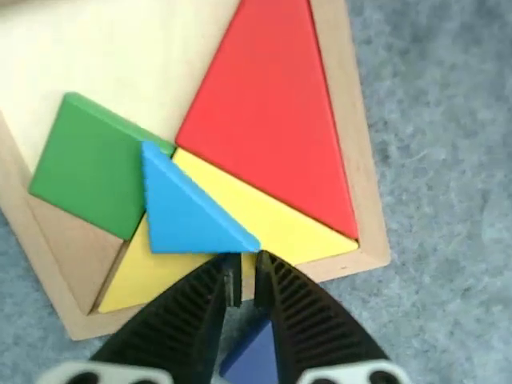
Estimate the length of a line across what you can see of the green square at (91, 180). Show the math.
Actual span ≈ 3.6 cm
Edges: (74, 215), (122, 117)
Span in pixels = √((122 - 74)² + (215 - 117)²) = 109 px
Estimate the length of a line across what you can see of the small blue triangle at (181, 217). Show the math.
Actual span ≈ 2.5 cm
Edges: (151, 250), (205, 192)
Span in pixels = √((205 - 151)² + (250 - 192)²) = 79 px
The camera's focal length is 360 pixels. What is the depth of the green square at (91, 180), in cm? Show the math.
Depth = focal length · actual span / span in pixels = 360 · 3.6 / 109 = 11.9 cm
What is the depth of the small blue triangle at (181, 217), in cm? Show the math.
Depth = focal length · actual span / span in pixels = 360 · 2.5 / 79 = 11.4 cm
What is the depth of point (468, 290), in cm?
13.9
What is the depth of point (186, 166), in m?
0.113
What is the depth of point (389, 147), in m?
0.123
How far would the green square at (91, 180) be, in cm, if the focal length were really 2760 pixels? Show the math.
Depth = focal length · actual span / span in pixels = 2760 · 3.6 / 109 = 91.2 cm
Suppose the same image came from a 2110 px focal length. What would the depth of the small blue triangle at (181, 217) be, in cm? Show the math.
Depth = focal length · actual span / span in pixels = 2110 · 2.5 / 79 = 66.8 cm
